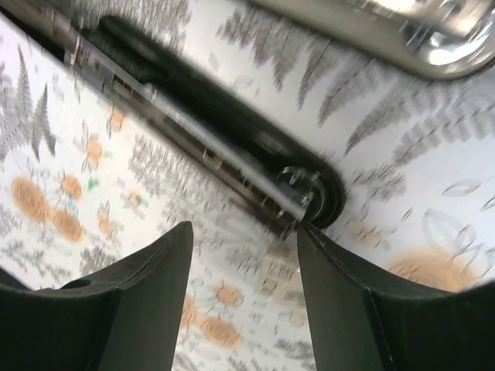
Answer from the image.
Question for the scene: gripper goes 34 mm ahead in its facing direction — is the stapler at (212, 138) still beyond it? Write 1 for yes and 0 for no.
0
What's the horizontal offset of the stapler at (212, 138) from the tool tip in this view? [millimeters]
14 mm to the left
